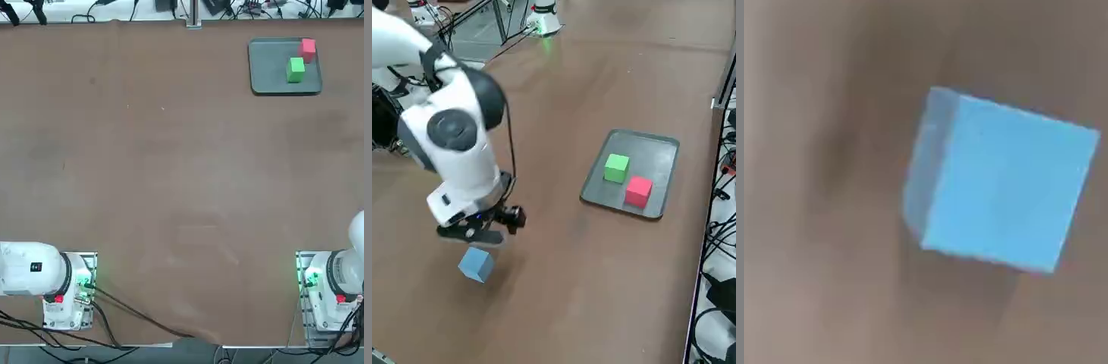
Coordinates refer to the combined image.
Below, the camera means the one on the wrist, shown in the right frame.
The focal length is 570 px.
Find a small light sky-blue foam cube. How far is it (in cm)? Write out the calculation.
Location: (1000, 178)
Opposite edges: (975, 259), (1016, 107)
Span in pixels = √((1016 - 975)² + (259 - 107)²) = 157 px
Actual span ≈ 6.1 cm
Distance from the camera = focal length × actual span / span in pixels = 570 × 6.1 / 157 = 22.1 cm
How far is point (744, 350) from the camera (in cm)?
28.8
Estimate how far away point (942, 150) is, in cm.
22.1
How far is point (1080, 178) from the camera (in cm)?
22.6
